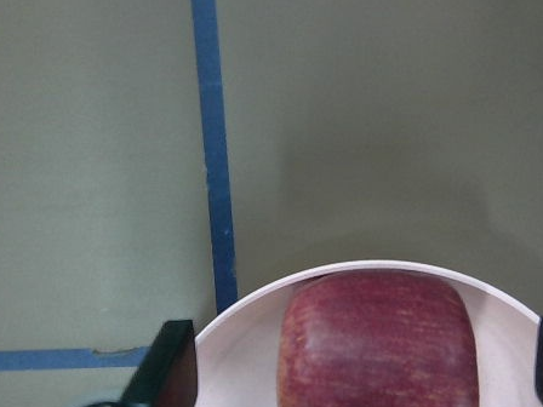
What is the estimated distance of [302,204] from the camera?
0.248 m

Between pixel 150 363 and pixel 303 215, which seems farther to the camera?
pixel 303 215

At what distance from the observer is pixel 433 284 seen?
0.655 feet

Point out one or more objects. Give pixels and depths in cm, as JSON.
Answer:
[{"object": "plate", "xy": [496, 302], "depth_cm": 22.2}, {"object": "apple", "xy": [376, 377], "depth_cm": 17.7}]

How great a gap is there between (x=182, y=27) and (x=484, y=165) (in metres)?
0.139

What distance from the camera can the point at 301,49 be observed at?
234mm

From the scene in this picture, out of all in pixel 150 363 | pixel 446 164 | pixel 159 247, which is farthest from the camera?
pixel 159 247

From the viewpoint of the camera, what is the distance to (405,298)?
0.189 m

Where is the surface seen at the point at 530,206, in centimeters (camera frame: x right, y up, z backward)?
(11.2, -0.1, -23.8)

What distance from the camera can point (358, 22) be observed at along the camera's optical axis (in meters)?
0.230

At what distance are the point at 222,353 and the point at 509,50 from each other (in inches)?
6.93

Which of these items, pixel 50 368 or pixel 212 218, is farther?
pixel 50 368

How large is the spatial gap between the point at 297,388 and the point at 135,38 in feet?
0.505

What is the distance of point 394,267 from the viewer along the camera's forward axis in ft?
0.706

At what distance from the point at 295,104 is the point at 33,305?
0.494ft

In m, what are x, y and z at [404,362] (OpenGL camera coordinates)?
(0.042, -0.050, -0.176)

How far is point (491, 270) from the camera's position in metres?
0.245

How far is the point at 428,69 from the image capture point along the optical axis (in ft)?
0.757
